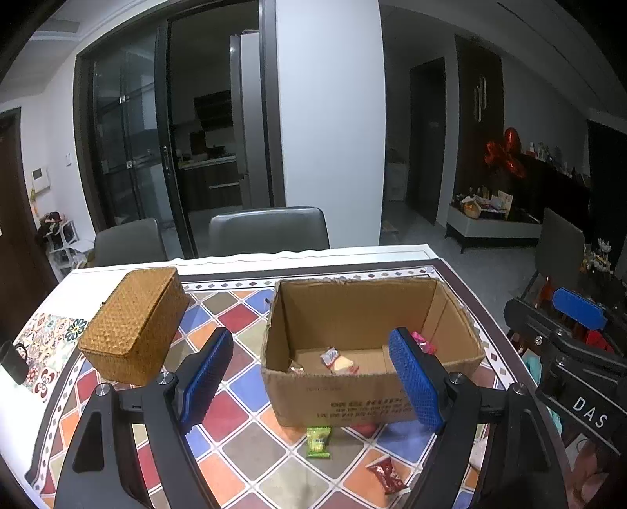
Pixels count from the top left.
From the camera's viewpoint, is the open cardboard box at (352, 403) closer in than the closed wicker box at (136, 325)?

Yes.

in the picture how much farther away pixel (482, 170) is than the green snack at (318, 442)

About 168.5 centimeters.

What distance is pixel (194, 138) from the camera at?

About 300.2 centimeters.

